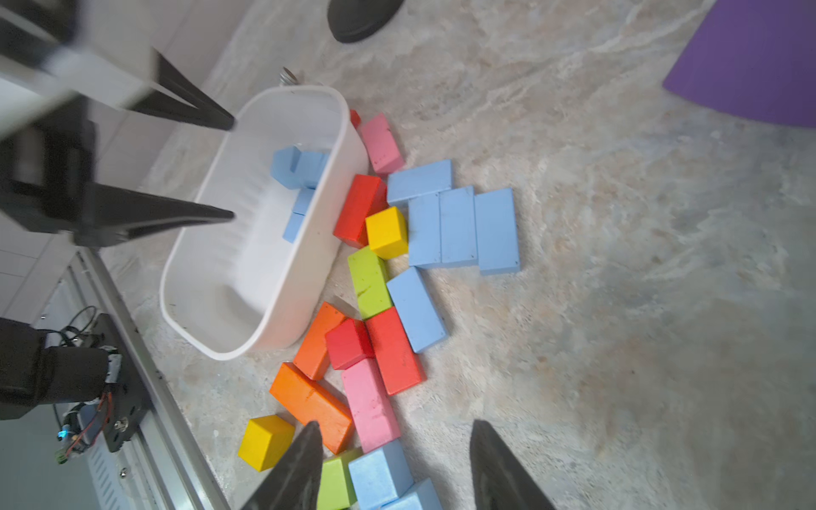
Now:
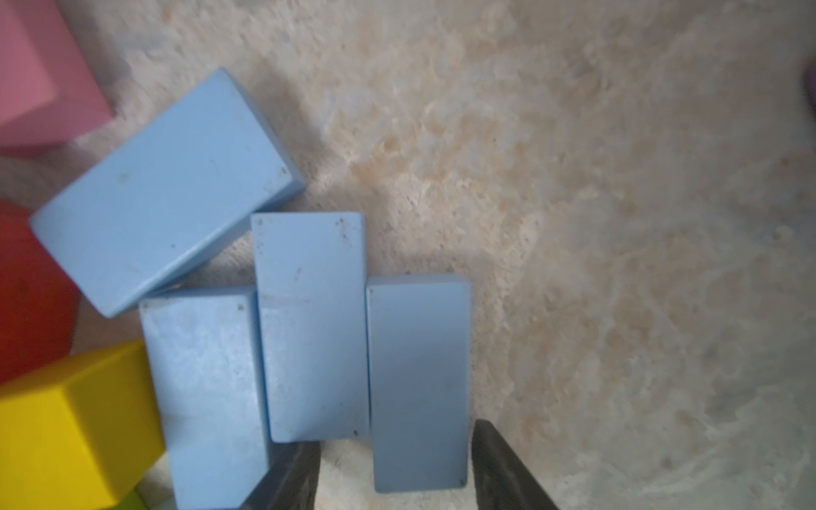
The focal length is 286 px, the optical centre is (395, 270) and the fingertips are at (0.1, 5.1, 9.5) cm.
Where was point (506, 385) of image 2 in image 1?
[542, 225]
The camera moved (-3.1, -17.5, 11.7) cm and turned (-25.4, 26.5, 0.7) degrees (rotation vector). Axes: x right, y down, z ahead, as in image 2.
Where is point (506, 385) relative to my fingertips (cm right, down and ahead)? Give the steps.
In image 1: (542, 225)
Lens distortion: small
With the camera's turn undone = (542, 225) rotated by (25.4, -26.5, -0.7) degrees = (407, 88)
Disparity in y = 88 − 385 = -297 px
Pixels from centre = 88 − 270 = -182 px
Depth = (focal length × move down − pixels from centre × move ahead) ÷ disparity = (286 × (-17.5) − (-182) × 11.7) ÷ (-297) = (-5005 − (-2129.4)) ÷ (-297) = -2875.6 ÷ (-297) = 9.7 cm
Right of the camera ≈ 3.7 cm
Down from the camera ≈ 3.6 cm
Offset = (right, down, depth) − fingertips = (3.7, 3.6, 9.7) − (0.1, 5.1, 9.5) = (3.6, -1.5, 0.2) cm
Between the fingers? maybe
